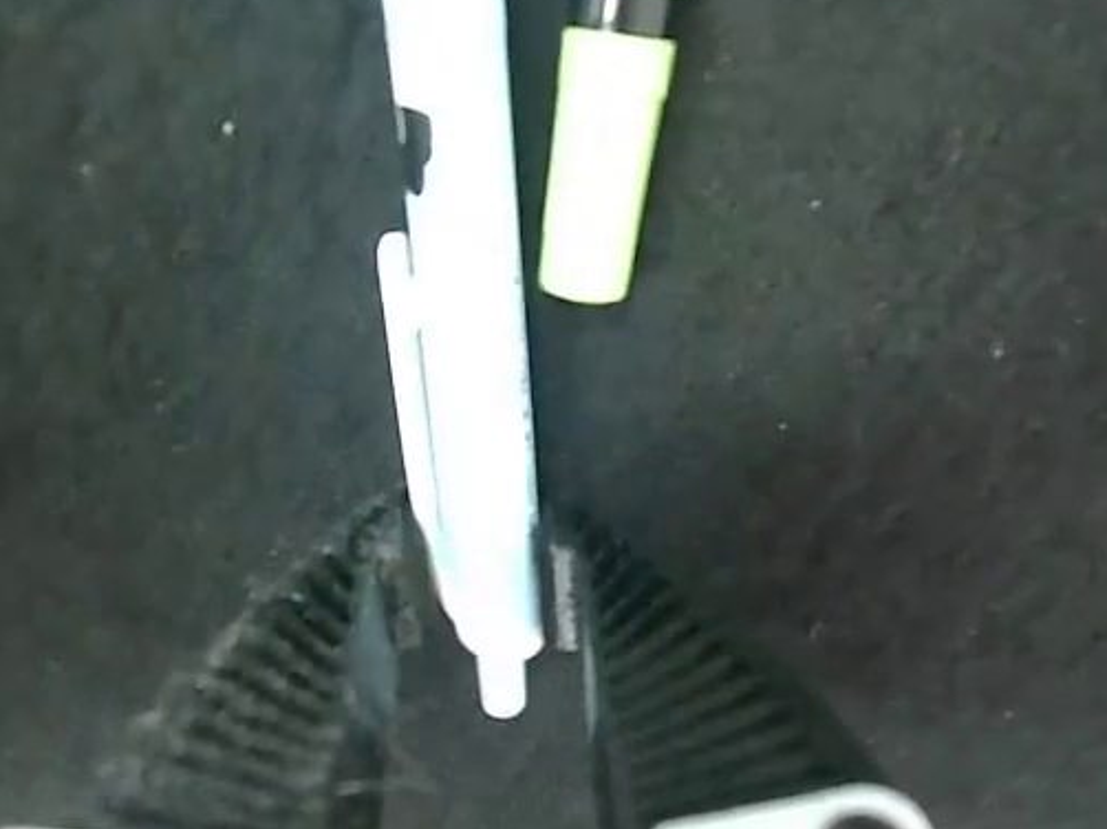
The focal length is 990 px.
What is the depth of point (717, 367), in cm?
11.4
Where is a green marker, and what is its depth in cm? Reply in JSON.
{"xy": [616, 49], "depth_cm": 9.3}
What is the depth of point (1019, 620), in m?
0.127
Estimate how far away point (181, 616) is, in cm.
12.7
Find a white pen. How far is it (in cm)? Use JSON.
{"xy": [450, 274], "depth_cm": 9.8}
